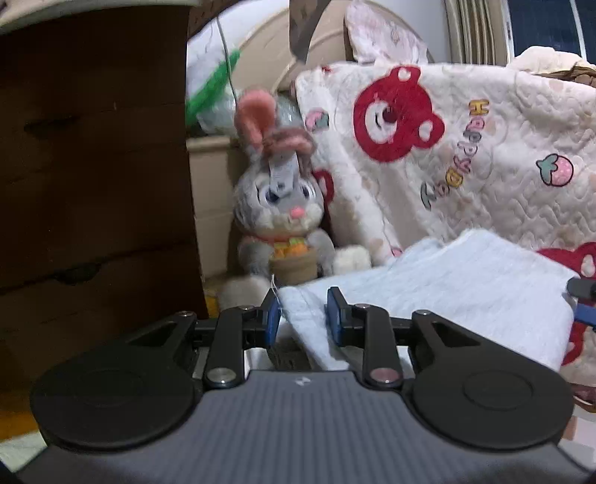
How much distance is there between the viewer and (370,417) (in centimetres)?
4.8

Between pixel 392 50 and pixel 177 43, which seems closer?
pixel 177 43

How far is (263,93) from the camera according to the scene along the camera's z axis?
20.22 inches

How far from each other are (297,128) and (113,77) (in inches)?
14.17

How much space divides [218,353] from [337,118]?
660 millimetres

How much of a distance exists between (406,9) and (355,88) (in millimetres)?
1337

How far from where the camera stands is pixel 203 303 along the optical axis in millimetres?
403

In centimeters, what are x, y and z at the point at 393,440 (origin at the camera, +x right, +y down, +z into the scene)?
(1.8, 4.0, 4.1)

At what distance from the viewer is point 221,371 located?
2.47 inches

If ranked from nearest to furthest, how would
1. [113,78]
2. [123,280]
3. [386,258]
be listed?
[113,78] → [123,280] → [386,258]

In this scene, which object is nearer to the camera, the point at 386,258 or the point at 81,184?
the point at 81,184

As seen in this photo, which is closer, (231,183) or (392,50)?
(231,183)

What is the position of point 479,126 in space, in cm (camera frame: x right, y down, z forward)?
(32.5, -19.0, 40.8)

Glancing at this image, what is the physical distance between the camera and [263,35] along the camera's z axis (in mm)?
797

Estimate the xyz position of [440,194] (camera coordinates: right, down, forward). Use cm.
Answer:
(26.5, -6.9, 48.1)

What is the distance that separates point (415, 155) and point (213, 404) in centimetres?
55.3

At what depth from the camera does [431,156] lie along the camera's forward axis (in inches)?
18.99

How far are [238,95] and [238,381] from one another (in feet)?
1.91

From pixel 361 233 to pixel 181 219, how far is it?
37.2 centimetres

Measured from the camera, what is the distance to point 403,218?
1.795ft

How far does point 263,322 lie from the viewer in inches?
3.98

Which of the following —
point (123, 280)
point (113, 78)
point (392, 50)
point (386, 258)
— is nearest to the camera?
point (113, 78)

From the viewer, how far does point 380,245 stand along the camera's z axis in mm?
566
